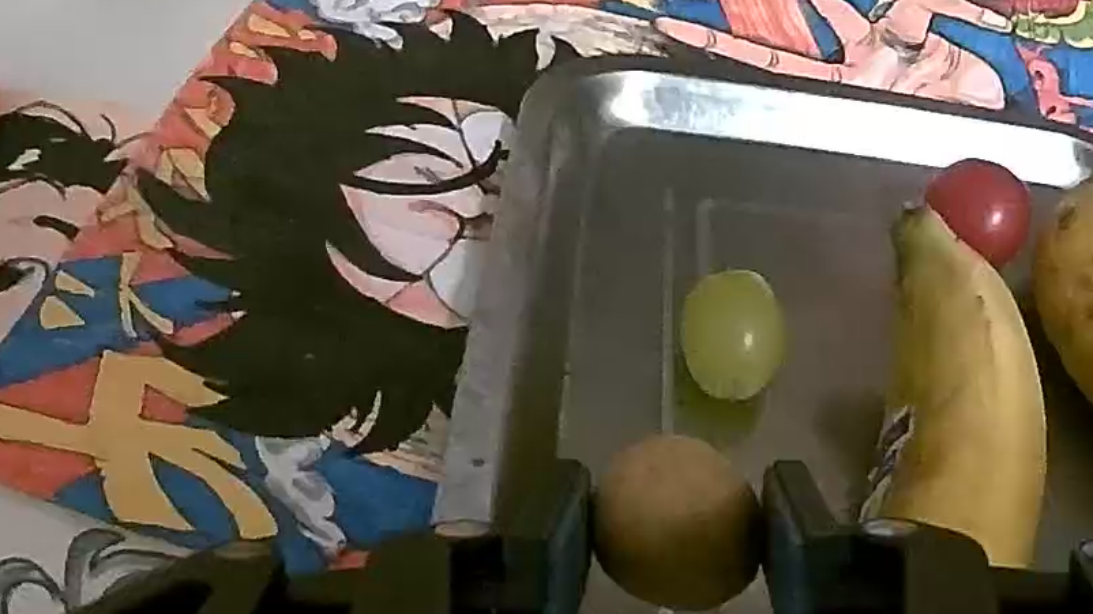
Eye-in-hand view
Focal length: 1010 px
A caption banner slides in from one edge of the photo. From which edge, bottom or top, must it come to cover the red grape at (980, 210) before the small brown round fruit at (672, 518)? Answer: top
When passing the red grape at (980, 210) over to the small brown round fruit at (672, 518), does the object travel rightward in the photo? Answer: no
Is the list [the green grape at (729, 331), the red grape at (980, 210)] already sorted by image x from largest to smallest, with x growing rightward? Answer: no
Someone says the small brown round fruit at (672, 518) is nearer to the camera than the green grape at (729, 331). Are they right? Answer: yes
Trimming one side off the image so that the green grape at (729, 331) is cut out, which side goes, the left or right? Answer: right
